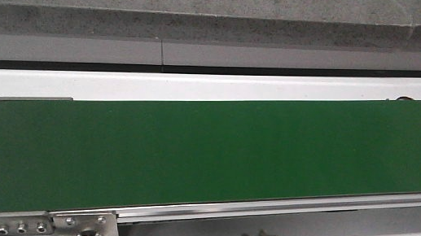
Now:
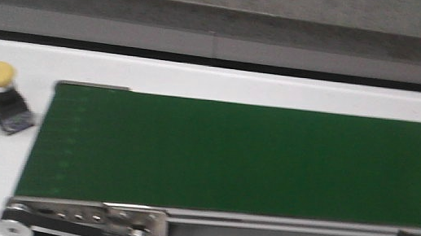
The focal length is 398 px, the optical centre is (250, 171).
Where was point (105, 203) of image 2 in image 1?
[50, 212]
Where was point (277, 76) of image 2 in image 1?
[227, 76]
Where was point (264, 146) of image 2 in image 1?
[212, 140]
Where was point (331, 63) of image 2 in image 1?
[279, 57]
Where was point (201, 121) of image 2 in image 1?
[147, 122]
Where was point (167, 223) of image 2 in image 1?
[118, 225]
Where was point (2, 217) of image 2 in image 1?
out of view
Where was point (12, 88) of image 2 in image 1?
out of view
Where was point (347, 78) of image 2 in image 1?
[297, 71]
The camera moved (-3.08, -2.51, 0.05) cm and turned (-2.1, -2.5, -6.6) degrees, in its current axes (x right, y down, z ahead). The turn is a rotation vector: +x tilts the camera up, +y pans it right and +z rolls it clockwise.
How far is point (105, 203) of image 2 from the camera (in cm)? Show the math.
Same point in image 1: (50, 212)
Lens distortion: small
Corrected for the turn = (50, 212) rotated by (2.1, 2.5, 6.6) degrees = (69, 175)
Parallax in x = 69 - 105 = -36 px
Pixels from centre = 69 - 250 = -181 px
Depth = (focal length · move right - pixels from centre · move ahead) / parallax = (398 · (-3.08) - (-181) · 0.05) / (-36) = (-1225.84 - (-9.05)) / (-36) = -1216.79 / (-36) = 33.8 cm
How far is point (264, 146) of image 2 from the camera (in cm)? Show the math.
Same point in image 1: (212, 140)
Lens distortion: small
Corrected for the turn = (212, 140) rotated by (2.1, 2.5, 6.6) degrees = (234, 122)
Parallax in x = 234 - 264 = -30 px
Pixels from centre = 234 - 250 = -16 px
Depth = (focal length · move right - pixels from centre · move ahead) / parallax = (398 · (-3.08) - (-16) · 0.05) / (-30) = (-1225.84 - (-0.8)) / (-30) = -1225.04 / (-30) = 40.8 cm
